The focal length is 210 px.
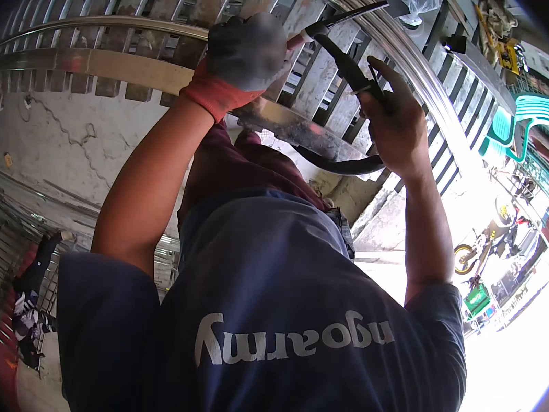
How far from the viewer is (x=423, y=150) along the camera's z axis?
20.9cm

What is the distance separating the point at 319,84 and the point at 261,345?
396 mm

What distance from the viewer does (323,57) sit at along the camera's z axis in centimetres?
29.5

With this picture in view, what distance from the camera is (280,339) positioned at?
0.184 m

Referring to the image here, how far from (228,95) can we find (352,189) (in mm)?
1323

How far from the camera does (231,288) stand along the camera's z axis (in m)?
0.204

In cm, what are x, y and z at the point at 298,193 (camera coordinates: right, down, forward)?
(6.5, -3.5, 57.1)

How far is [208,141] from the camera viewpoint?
0.799 metres

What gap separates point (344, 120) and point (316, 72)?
11.4 cm

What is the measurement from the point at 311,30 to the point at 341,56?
56 mm

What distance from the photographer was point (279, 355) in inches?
6.64

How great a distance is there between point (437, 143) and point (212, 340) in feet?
2.104

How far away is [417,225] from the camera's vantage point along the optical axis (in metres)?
0.265

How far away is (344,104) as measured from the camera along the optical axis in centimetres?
35.8

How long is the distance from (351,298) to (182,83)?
15.43 inches

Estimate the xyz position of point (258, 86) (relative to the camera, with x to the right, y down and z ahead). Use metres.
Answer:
(-0.022, -0.170, 0.265)

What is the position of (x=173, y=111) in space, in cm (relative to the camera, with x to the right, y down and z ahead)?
(-13.1, -12.4, 23.3)

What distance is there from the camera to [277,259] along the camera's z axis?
267 millimetres
